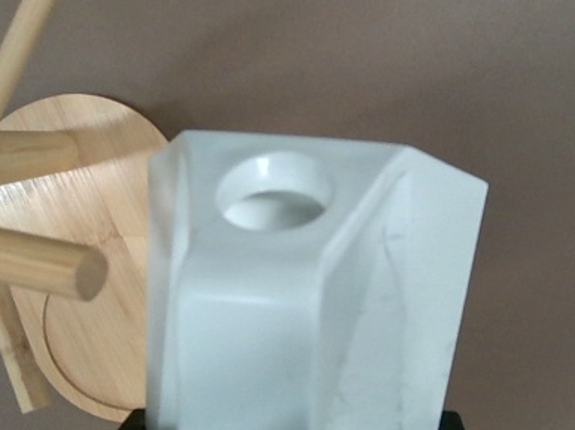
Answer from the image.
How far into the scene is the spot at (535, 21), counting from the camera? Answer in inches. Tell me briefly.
Maybe 15.1 inches.
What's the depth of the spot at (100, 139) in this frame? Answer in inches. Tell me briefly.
Approximately 14.2 inches.
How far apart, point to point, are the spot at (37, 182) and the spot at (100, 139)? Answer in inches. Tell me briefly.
approx 1.8 inches
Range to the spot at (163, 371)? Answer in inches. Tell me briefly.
Close to 4.6 inches.
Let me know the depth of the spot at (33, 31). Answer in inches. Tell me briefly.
The spot at (33, 31) sits about 8.3 inches away.
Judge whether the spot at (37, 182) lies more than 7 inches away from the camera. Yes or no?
yes
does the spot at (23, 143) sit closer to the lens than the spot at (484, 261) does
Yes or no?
yes
